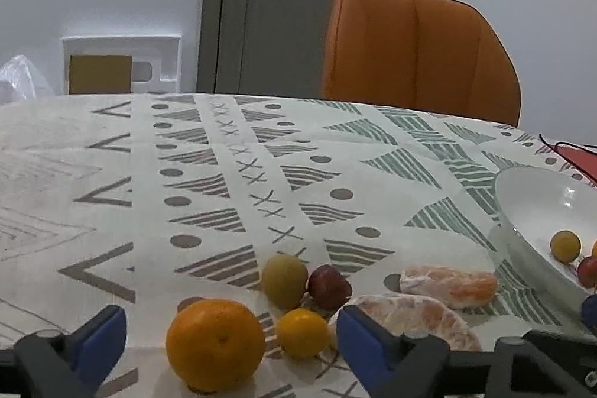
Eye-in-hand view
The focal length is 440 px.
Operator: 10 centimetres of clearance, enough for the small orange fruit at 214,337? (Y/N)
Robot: Y
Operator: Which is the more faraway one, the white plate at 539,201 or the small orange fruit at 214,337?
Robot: the white plate
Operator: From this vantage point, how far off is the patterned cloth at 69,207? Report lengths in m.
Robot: 0.288 metres
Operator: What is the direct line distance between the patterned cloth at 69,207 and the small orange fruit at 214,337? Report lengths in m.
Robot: 0.164 metres
